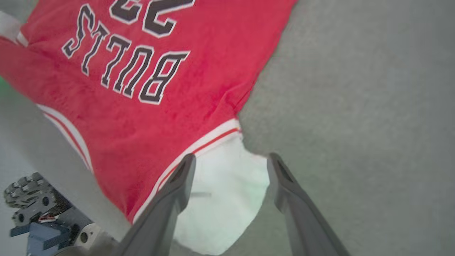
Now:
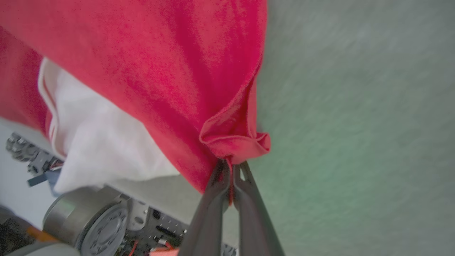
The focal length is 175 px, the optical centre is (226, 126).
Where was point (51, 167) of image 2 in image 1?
[40, 218]
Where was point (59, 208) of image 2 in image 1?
out of view
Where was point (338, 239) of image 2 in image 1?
out of view
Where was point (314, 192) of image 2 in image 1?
out of view
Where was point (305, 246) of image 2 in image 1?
out of view
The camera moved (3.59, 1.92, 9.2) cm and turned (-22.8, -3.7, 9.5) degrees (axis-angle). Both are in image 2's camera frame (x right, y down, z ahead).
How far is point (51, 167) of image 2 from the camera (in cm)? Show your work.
In image 1: (40, 218)
Lens distortion: too large to triangulate
Depth by eye: about 45.1 cm
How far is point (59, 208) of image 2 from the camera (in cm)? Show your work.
In image 1: out of view, so can't triangulate
Depth by eye: about 29.3 cm
